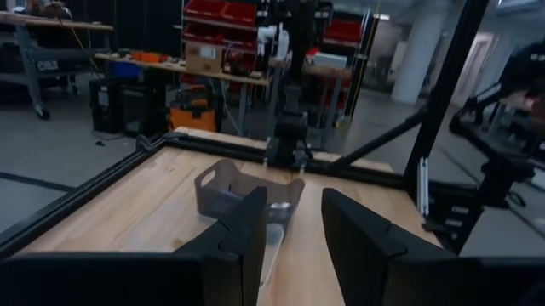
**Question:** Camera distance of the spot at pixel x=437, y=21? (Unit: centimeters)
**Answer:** 497.5

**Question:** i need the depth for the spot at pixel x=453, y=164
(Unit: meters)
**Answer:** 3.532

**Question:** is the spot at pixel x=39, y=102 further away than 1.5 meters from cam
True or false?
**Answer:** true

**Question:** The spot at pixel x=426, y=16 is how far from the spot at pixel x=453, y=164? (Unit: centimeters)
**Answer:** 306.8

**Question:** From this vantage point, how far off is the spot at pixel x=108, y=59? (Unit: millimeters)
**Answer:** 2813

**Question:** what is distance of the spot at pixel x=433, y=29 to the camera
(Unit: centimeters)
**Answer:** 501.2

